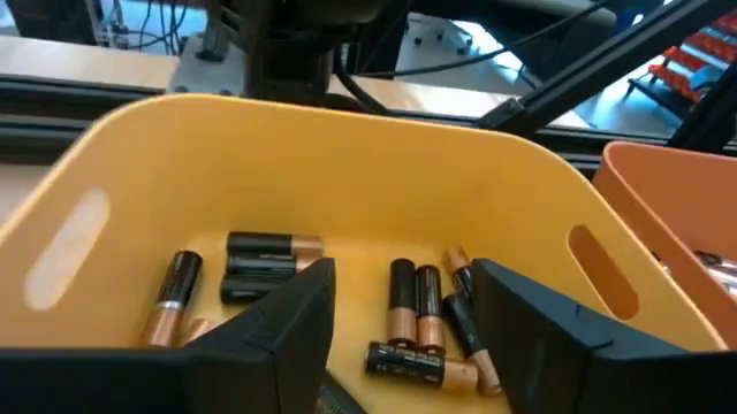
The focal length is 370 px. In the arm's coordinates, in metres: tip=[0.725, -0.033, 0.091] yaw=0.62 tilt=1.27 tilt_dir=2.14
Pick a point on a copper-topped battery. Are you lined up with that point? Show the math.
Copper-topped battery: at (431, 331)
Spot straight below the gripper: (365, 398)
Error right in the image ≈ 0.029 m
Error up in the image ≈ 0.028 m
Image right, in the arm's axes = (cos(yaw), sin(yaw)) = (cos(0.62), sin(0.62)) = (0.814, 0.581)
Image up, in the arm's axes = (-sin(yaw), cos(yaw)) = (-0.581, 0.814)
Move = error right * image right + error up * image up = 0.029 * (0.814, 0.581) + 0.028 * (-0.581, 0.814) = (0.007, 0.040) m
Target = tip + move = (0.725, -0.033) + (0.007, 0.040) = (0.732, 0.007) m
Distance to move = sqrt(0.007^2 + 0.040^2) = 0.041 m
Lined up (within 0.02 m)? 0.041 >= 0.02, so no
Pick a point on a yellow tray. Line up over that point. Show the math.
Yellow tray: at (196, 167)
Spot straight below the gripper: (365, 398)
Error right in the image ≈ -0.088 m
Error up in the image ≈ 0.071 m
Image right, in the arm's axes = (cos(yaw), sin(yaw)) = (cos(0.62), sin(0.62)) = (0.814, 0.581)
Image up, in the arm's axes = (-sin(yaw), cos(yaw)) = (-0.581, 0.814)
Move = error right * image right + error up * image up = -0.088 * (0.814, 0.581) + 0.071 * (-0.581, 0.814) = (-0.113, 0.007) m
Target = tip + move = (0.725, -0.033) + (-0.113, 0.007) = (0.612, -0.026) m
Distance to move = sqrt((-0.113)^2 + 0.007^2) = 0.113 m
Lined up to begin with (within 0.02 m)? 0.113 >= 0.02, so no
